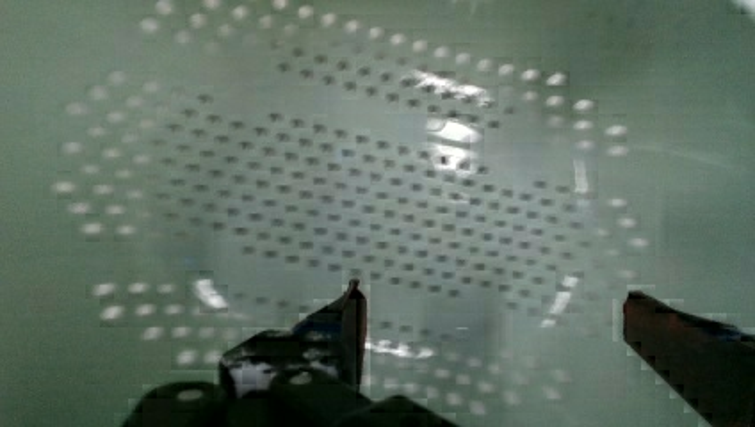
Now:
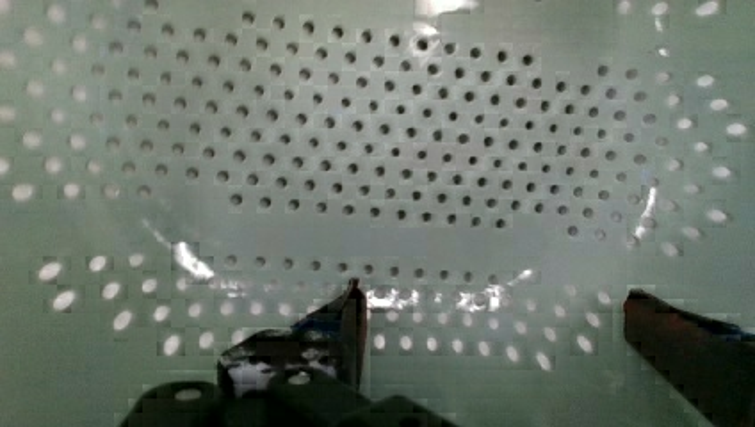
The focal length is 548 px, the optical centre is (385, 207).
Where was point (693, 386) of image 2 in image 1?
on the gripper
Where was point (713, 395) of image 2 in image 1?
on the gripper
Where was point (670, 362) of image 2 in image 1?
on the gripper
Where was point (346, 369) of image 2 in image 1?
on the gripper
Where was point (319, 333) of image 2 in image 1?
on the gripper
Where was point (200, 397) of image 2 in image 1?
on the gripper
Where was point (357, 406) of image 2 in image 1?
on the gripper
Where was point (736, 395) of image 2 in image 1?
on the gripper
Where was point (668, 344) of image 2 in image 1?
on the gripper
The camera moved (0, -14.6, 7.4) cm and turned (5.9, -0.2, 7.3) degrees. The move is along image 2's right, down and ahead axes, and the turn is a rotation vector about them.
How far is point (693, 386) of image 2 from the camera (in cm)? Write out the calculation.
Same point in image 1: it moves with the camera, so can't triangulate
Depth ≈ 13.5 cm
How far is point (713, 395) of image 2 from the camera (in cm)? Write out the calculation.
Same point in image 1: it moves with the camera, so can't triangulate
Depth ≈ 12.7 cm
